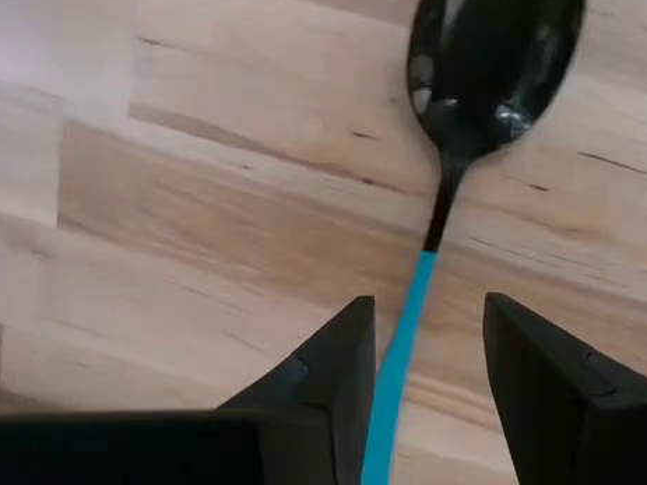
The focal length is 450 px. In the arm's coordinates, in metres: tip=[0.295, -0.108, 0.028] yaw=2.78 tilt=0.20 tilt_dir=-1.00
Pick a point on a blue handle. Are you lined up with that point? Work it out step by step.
Blue handle: at (410, 317)
Going straight down, the gripper lands at: (434, 267)
Offset right in the picture: about -0.007 m
Offset up in the picture: about -0.018 m
Picture right, in the arm's axes = (cos(yaw), sin(yaw)) = (cos(2.78), sin(2.78)) = (-0.935, 0.354)
Picture up, in the arm's axes = (-sin(yaw), cos(yaw)) = (-0.354, -0.935)
Move = offset right * picture right + offset up * picture up = -0.007 * (-0.935, 0.354) + (-0.018) * (-0.354, -0.935) = (0.013, 0.014) m
Target = tip + move = (0.295, -0.108) + (0.013, 0.014) = (0.308, -0.094) m
Distance to move = sqrt(0.013^2 + 0.014^2) = 0.019 m
Lined up (within 0.02 m)? 0.019 < 0.02, so yes
